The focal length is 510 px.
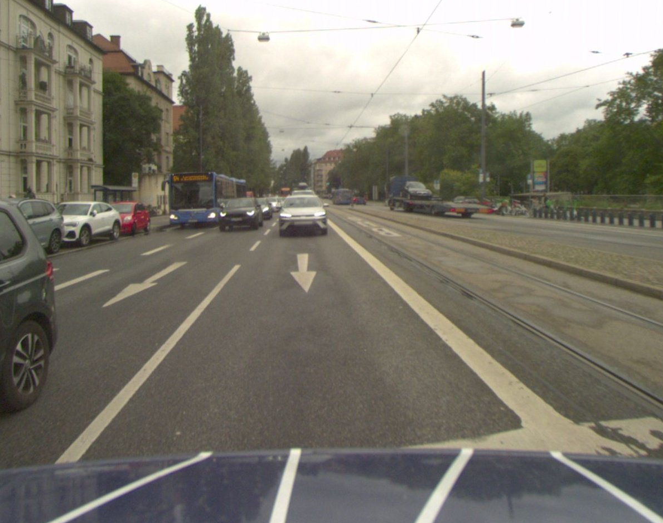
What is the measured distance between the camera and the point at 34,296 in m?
3.90

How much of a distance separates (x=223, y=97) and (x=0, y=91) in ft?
107

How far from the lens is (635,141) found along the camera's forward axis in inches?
2369

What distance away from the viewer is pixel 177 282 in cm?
1001

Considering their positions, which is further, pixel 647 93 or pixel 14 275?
pixel 647 93

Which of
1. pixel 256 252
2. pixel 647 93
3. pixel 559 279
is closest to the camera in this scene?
pixel 559 279

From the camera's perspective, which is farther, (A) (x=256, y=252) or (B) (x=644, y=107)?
(B) (x=644, y=107)

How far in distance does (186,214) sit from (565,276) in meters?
20.2

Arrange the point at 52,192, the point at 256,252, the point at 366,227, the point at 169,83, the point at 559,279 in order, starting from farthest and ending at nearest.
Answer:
1. the point at 169,83
2. the point at 52,192
3. the point at 366,227
4. the point at 256,252
5. the point at 559,279

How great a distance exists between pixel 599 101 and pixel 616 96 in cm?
209

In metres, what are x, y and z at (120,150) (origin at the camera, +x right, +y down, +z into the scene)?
(-23.07, -11.99, 52.37)

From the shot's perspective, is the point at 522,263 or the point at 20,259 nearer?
the point at 20,259

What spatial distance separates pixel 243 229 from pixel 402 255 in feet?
44.3

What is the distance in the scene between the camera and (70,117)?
41187 mm

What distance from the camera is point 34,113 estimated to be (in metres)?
34.1

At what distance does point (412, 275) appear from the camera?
31.6ft

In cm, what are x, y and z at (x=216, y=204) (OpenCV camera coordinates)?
(-614, -298, 2588)

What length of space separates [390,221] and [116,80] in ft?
135

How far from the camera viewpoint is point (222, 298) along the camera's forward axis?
8245 millimetres

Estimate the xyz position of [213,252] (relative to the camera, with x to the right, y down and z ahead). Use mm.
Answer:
(-3627, -309, 15136)

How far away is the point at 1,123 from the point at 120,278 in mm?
29698

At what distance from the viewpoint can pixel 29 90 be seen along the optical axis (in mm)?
33687

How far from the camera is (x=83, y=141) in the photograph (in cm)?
4470
